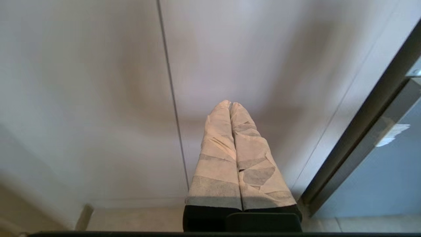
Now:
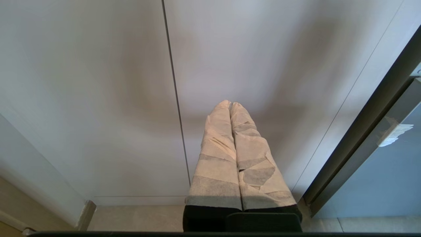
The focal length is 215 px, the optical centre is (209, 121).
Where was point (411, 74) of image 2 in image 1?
[406, 74]
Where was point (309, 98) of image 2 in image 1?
[306, 99]
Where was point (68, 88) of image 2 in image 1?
[64, 91]
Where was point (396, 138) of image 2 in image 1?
[393, 138]
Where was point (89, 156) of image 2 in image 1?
[86, 159]
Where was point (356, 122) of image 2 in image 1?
[353, 122]
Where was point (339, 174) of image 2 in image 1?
[337, 175]
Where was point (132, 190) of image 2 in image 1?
[130, 193]
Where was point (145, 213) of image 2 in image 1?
[144, 215]
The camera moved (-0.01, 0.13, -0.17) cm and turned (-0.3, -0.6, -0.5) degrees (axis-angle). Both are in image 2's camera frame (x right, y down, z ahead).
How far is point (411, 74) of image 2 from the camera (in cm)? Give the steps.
Match in image 1: (406, 74)
Lens distortion: small
Corrected for the turn = (406, 74) rotated by (0.3, 0.6, 0.5) degrees = (411, 74)
Shift in x = 411 − 411 = 0 px, too small to triangulate
Estimated depth ≈ 50.0 cm
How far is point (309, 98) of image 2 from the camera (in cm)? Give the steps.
Match in image 1: (306, 99)
Lens distortion: small
Corrected for the turn = (306, 99) rotated by (0.3, 0.6, 0.5) degrees = (309, 99)
Shift in y = 99 − 98 = 1 px, too small to triangulate
Estimated depth ≈ 57.0 cm
